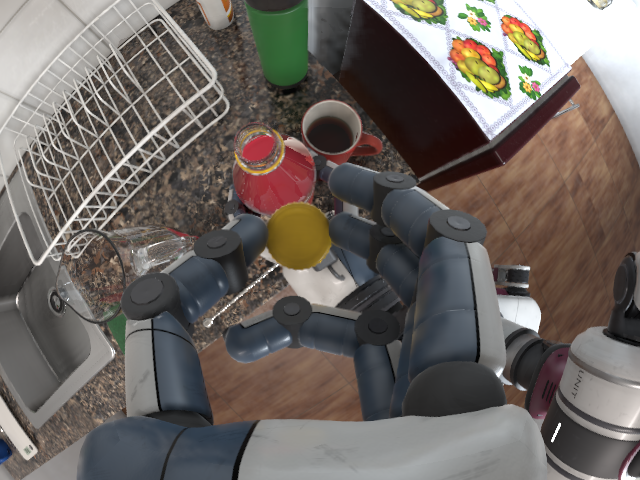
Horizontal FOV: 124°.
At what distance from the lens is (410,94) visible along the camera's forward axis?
70.9 cm

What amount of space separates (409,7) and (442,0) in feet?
0.38

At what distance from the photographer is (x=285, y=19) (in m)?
0.27

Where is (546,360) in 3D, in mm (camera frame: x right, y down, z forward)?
(467, 249, 450)

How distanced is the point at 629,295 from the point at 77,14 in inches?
39.52

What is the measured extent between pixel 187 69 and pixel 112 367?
59.0 centimetres

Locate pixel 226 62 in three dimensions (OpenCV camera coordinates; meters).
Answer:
(-0.167, -0.318, 0.447)

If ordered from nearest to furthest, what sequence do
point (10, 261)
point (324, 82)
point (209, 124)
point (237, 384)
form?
point (209, 124) < point (324, 82) < point (10, 261) < point (237, 384)

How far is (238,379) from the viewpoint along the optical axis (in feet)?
4.49

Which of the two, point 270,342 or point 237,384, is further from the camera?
point 237,384

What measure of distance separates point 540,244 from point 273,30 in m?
1.79

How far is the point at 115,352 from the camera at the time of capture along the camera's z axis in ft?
1.47

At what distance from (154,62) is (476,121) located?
689 mm

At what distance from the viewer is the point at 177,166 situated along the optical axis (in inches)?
17.62

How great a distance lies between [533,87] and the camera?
0.57 meters

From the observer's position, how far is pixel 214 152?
17.70 inches

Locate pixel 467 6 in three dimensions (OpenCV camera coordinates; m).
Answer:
(0.403, -0.638, 0.560)

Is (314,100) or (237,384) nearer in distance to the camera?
(314,100)

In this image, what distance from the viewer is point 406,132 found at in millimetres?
881

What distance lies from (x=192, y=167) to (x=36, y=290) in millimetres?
725

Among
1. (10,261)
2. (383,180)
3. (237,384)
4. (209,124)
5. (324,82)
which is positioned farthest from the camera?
(237,384)

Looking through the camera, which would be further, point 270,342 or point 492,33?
point 492,33

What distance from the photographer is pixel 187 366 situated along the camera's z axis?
68 mm
